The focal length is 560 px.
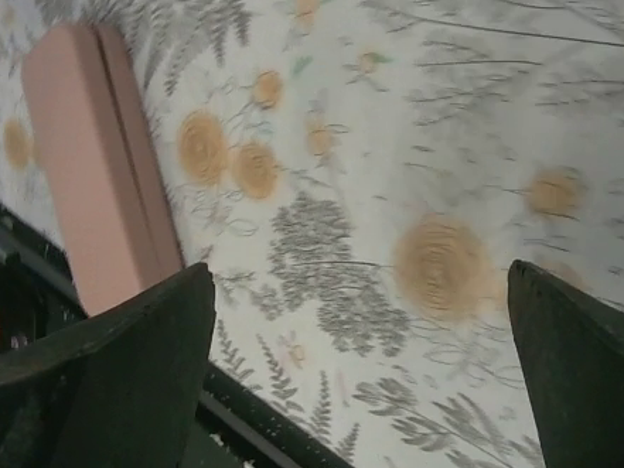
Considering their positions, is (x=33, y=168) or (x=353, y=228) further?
(x=33, y=168)

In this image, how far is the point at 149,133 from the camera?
322 mm

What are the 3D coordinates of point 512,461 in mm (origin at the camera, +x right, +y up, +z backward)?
(77, -87, -208)

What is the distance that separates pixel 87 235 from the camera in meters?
0.322

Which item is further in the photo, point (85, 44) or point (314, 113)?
point (85, 44)

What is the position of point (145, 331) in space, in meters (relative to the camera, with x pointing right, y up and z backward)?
(-0.030, -0.018, -0.106)

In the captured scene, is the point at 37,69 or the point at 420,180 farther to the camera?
the point at 37,69

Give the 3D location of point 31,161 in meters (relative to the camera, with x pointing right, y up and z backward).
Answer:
(-0.204, 0.053, -0.422)

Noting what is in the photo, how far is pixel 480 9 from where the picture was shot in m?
0.187

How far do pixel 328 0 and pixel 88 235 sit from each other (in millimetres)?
189

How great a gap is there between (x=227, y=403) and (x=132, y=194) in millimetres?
129

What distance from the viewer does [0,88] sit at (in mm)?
436

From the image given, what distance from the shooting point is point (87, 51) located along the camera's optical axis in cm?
30.7

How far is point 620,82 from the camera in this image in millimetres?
162

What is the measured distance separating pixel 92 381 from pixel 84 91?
0.832 ft

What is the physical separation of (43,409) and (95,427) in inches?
0.60

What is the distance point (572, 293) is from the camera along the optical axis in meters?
0.111

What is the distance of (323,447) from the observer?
276mm

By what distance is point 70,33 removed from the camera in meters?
0.306

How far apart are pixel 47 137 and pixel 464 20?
254mm

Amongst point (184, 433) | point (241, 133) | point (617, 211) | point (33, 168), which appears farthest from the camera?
point (33, 168)

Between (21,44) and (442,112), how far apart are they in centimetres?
33.6

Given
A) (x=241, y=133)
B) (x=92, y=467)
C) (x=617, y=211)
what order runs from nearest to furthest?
(x=92, y=467)
(x=617, y=211)
(x=241, y=133)
